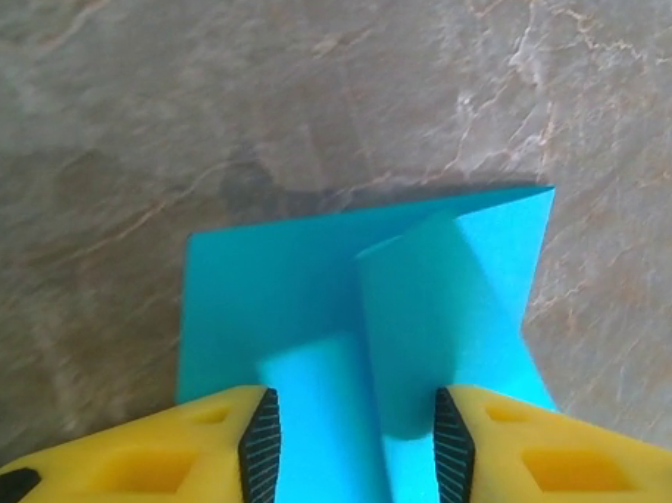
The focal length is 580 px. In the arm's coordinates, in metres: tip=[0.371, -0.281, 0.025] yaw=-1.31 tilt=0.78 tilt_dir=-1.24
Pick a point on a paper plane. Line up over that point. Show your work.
Paper plane: pixel (283, 299)
Spot straight below the gripper: (327, 390)
Gap right in the image ≈ -0.006 m
Gap up in the image ≈ 0.019 m
Image right, in the arm's axes = (cos(yaw), sin(yaw)) = (cos(-1.31), sin(-1.31)) = (0.258, -0.966)
Image up, in the arm's axes = (-sin(yaw), cos(yaw)) = (0.966, 0.258)
Move = gap right × image right + gap up × image up = -0.006 × (0.258, -0.966) + 0.019 × (0.966, 0.258) = (0.017, 0.011) m
New position = tip + move = (0.371, -0.281) + (0.017, 0.011) = (0.388, -0.270) m
Length of the move = √(0.017² + 0.011²) = 0.02025 m
Already lined up (within 0.02 m)? 0.02025 ≥ 0.02, so no
